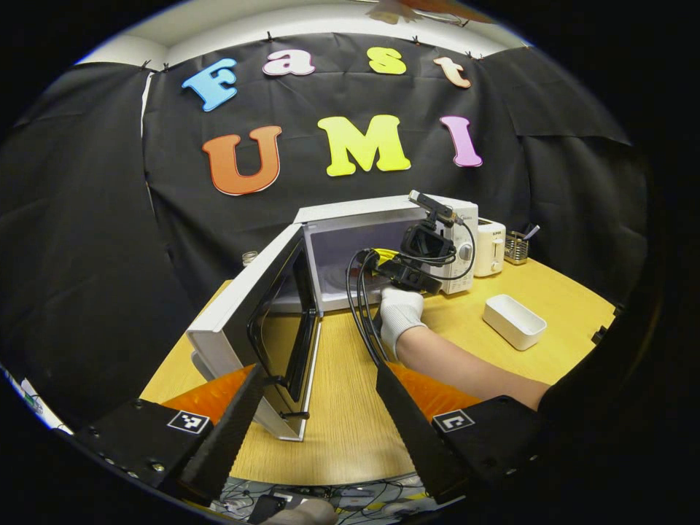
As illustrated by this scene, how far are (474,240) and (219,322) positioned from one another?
0.456 m

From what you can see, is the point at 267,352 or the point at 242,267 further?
the point at 242,267

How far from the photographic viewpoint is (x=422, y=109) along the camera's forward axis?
762mm

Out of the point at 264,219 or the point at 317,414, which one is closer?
the point at 317,414

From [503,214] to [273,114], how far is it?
1067 mm

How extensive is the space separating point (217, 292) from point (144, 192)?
51.5 cm

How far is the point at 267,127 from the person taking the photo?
0.680 m

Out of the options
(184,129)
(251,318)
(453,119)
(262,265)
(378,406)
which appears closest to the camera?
(251,318)

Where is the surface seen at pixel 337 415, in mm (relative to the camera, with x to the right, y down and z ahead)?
(-11, 237, 255)

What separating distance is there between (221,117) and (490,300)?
1.056 metres

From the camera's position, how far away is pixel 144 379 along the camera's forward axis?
0.474 metres

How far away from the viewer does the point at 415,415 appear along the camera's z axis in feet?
0.263

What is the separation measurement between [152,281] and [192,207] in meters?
0.340

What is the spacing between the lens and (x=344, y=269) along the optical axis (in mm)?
623

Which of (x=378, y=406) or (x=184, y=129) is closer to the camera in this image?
(x=378, y=406)

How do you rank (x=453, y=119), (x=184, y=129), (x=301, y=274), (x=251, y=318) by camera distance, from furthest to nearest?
1. (x=453, y=119)
2. (x=184, y=129)
3. (x=301, y=274)
4. (x=251, y=318)

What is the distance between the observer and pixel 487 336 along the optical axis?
0.366 m

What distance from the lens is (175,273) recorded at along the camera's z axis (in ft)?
2.297

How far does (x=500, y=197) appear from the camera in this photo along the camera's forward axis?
861 millimetres

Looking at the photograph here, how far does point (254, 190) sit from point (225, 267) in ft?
1.132

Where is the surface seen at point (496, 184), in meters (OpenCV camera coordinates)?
(0.671, -0.398, 0.848)

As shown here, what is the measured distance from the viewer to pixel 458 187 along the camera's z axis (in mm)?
875

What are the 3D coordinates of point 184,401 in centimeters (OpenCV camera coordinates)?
(-7.9, 7.9, 7.3)
